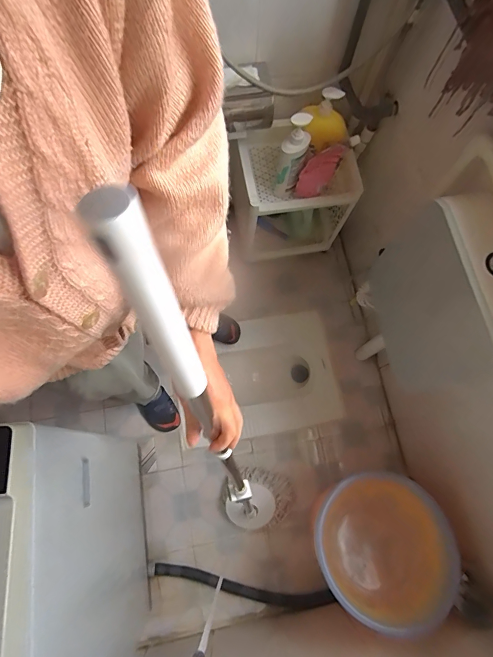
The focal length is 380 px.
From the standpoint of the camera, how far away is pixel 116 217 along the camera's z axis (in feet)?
0.594

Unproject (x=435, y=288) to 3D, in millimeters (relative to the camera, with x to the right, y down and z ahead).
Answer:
(636, -135, 1262)

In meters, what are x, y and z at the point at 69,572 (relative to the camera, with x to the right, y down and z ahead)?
(-0.498, 0.686, 1.056)

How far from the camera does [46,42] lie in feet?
0.681

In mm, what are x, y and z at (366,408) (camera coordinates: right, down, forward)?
(457, 307, 1436)

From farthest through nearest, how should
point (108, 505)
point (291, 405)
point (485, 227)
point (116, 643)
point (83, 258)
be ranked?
point (291, 405) > point (108, 505) > point (116, 643) > point (485, 227) > point (83, 258)

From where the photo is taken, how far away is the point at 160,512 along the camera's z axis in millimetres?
1275

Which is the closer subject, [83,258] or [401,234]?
[83,258]

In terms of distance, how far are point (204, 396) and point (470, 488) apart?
1.192 metres

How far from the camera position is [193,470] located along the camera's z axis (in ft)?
4.388

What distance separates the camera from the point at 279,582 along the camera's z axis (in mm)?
1210

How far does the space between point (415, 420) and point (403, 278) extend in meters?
0.513

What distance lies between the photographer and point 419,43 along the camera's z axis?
863 millimetres

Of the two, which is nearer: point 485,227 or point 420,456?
point 485,227

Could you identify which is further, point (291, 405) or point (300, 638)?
point (291, 405)

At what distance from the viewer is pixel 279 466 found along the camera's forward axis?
135.6 centimetres

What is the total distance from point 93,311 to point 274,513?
3.476 ft

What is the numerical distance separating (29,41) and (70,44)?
0.032 m

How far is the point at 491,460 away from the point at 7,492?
1306mm

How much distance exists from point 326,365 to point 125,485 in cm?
86.0

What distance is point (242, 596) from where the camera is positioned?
119.9 cm

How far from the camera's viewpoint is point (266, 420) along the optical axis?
1460 mm

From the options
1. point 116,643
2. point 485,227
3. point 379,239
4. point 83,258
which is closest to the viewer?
point 83,258
